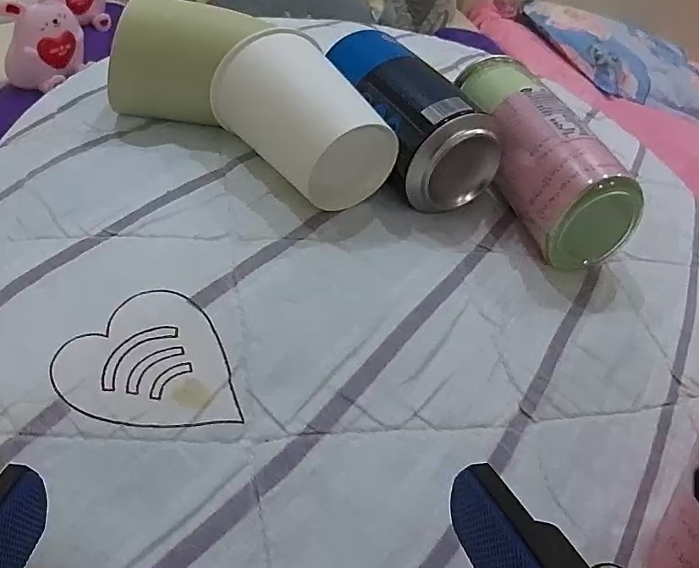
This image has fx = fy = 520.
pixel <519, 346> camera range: 8.7in
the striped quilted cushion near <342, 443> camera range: 6.7in
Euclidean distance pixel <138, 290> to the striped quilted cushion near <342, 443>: 3.9in
